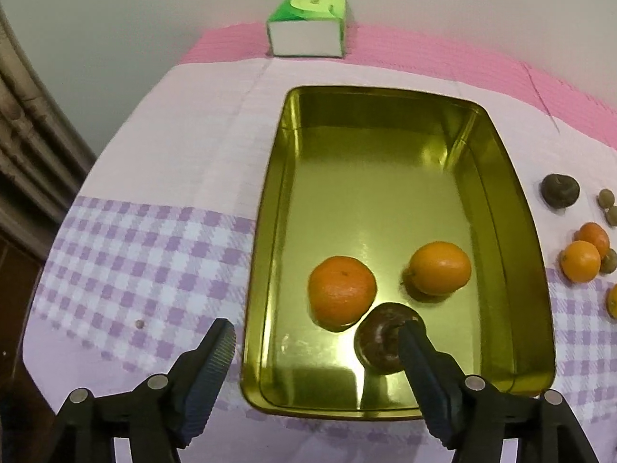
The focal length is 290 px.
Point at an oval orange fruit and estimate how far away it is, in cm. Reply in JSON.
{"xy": [341, 286], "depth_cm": 15.8}
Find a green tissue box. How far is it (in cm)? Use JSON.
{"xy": [307, 26], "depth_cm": 28.8}
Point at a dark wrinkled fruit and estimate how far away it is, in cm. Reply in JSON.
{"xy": [560, 191], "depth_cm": 19.8}
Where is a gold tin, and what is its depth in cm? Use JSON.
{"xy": [373, 174], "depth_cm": 23.2}
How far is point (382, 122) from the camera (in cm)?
24.5
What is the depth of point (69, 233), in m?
0.223
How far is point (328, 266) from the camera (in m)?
0.165
